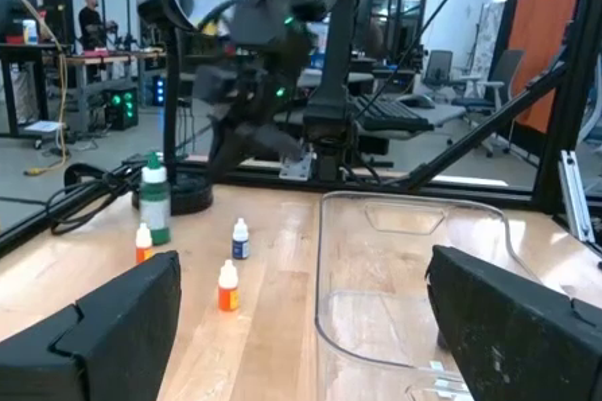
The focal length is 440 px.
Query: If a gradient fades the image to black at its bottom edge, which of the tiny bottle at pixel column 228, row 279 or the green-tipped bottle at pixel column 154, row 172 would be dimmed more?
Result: The tiny bottle.
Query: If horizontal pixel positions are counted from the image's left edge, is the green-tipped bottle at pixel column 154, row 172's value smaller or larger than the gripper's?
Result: Smaller.
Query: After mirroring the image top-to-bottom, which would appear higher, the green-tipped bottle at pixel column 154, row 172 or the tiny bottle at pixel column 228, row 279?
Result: The tiny bottle.
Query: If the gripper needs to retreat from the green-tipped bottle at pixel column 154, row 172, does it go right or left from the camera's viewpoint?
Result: Right.
